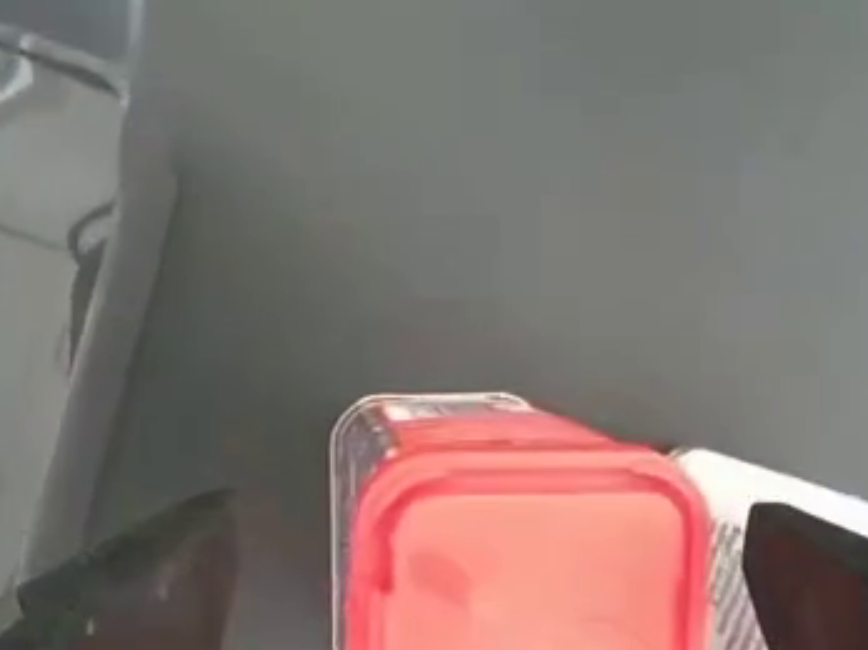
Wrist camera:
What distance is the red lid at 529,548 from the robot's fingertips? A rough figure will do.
Around 1 cm to the red lid at 529,548.
